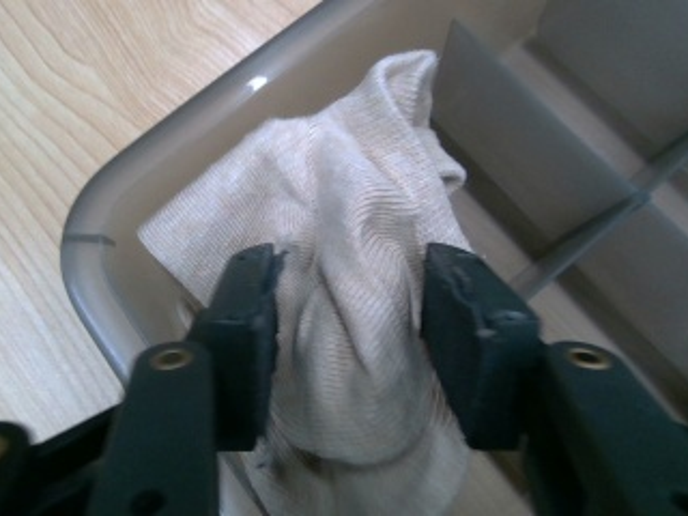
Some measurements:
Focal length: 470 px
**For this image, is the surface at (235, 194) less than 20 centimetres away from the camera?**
Yes.

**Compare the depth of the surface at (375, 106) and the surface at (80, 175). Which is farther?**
The surface at (80, 175).

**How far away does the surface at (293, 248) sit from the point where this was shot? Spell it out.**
Ten centimetres.

